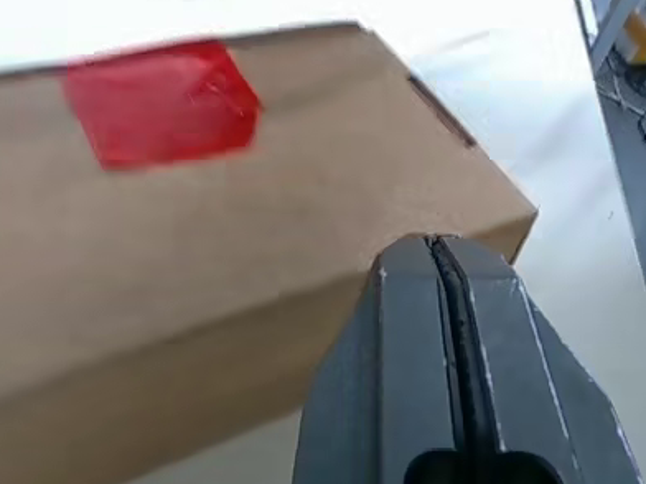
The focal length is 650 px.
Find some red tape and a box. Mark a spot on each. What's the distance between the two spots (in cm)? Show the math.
Red tape: pixel (173, 104), depth ≈ 16.8 cm
Box: pixel (74, 323), depth ≈ 11.9 cm
Offset across the image ≈ 4.9 cm
Depth offset = 16.8 - 11.9 = 4.9 cm
Straight-line distance = √(offset across the image² + depth offset²) = √(4.9² + 4.9²) = 6.9 cm
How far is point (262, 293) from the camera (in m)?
0.131
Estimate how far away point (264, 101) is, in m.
0.174
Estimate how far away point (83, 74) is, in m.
0.170
